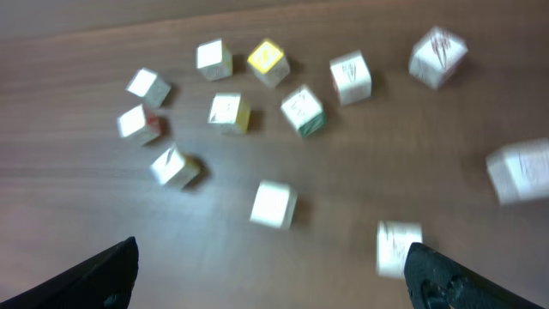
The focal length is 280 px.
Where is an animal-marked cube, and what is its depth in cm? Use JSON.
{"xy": [439, 51], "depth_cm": 23.5}
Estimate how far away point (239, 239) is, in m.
0.269
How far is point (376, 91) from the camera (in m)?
0.273
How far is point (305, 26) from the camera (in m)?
0.320
